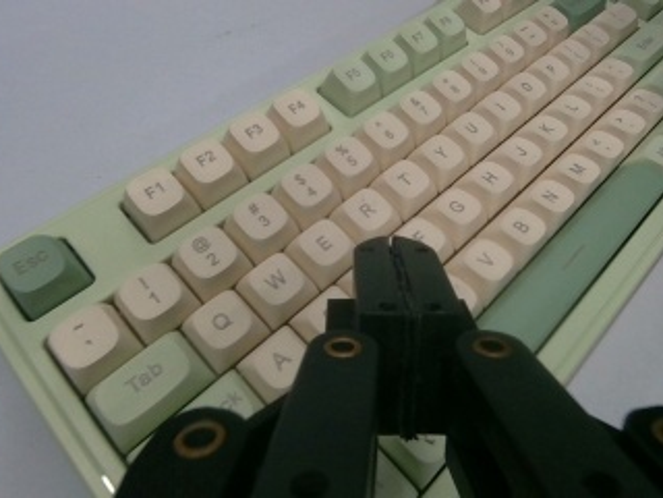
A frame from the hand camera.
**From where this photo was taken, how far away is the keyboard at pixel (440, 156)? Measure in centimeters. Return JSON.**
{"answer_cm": 16}

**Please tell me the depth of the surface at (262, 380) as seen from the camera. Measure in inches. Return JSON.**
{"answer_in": 5}

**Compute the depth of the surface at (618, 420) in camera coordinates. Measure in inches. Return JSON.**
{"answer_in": 6}

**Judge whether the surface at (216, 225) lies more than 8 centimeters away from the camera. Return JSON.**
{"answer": true}

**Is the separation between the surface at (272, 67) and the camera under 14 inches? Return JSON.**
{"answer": true}

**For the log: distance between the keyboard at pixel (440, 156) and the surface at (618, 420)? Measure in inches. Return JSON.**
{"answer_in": 4}

